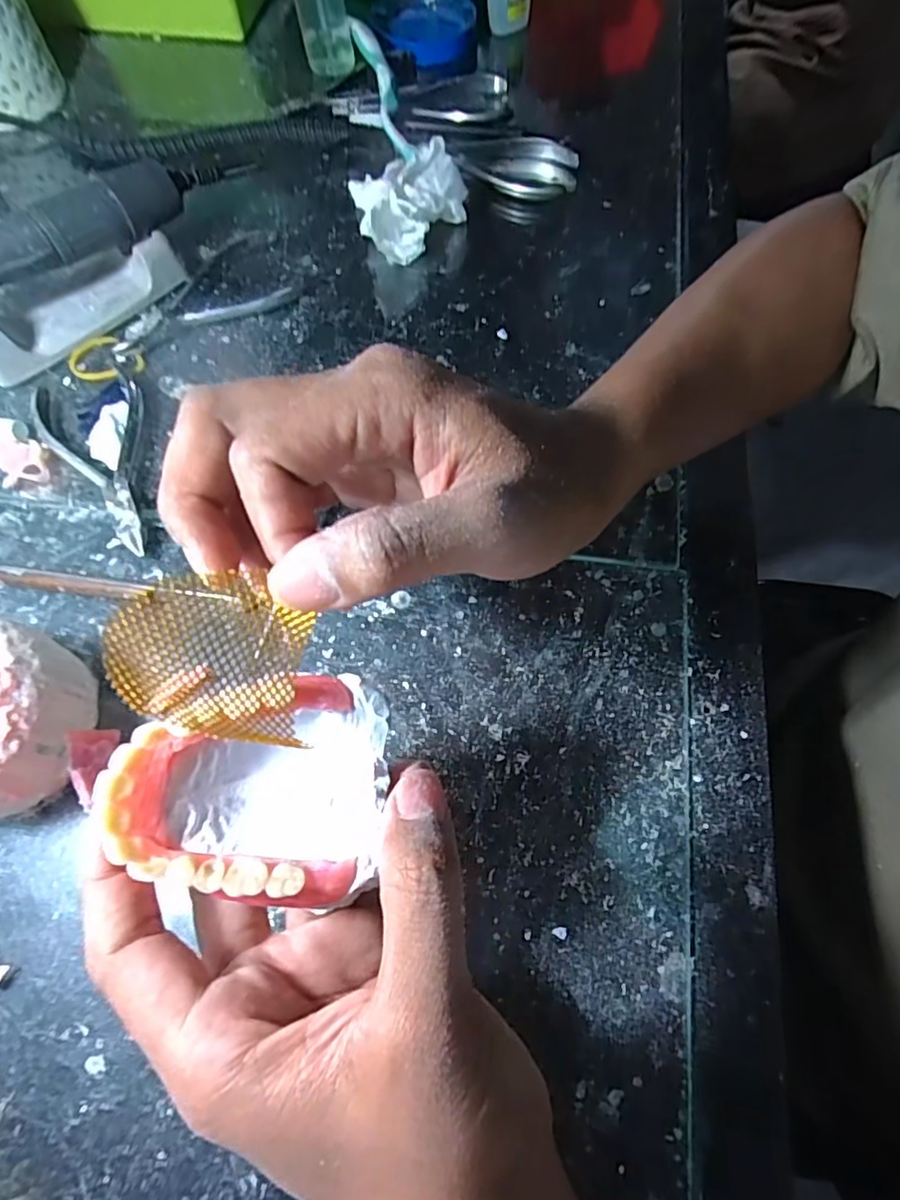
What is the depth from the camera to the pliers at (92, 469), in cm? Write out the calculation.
Edges: (122, 376), (140, 558)
True size across the view ≈ 9.2 cm
Size in pixels = √((140 - 122)² + (558 - 376)²) = 183 px
Focal length ≈ 570 px
Distance = focal length · true size / size in pixels = 570 · 9.2 / 183 = 28.7 cm
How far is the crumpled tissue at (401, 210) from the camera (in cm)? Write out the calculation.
Edges: (360, 234), (463, 181)
True size across the view ≈ 7.0 cm
Size in pixels = √((463 - 360)² + (234 - 181)²) = 116 px
Distance = focal length · true size / size in pixels = 570 · 7.0 / 116 = 34.4 cm
